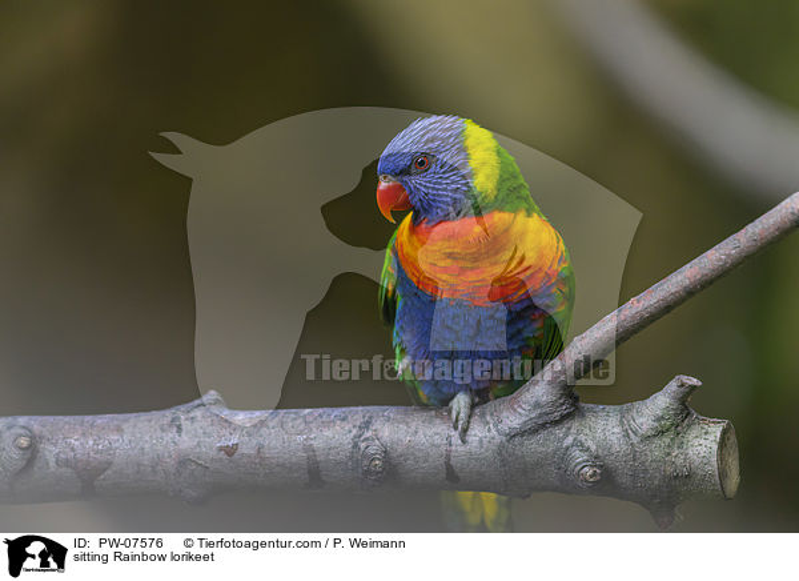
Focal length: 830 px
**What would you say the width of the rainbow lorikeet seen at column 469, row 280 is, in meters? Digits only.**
0.087

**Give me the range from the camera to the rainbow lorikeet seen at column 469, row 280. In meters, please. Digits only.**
0.376

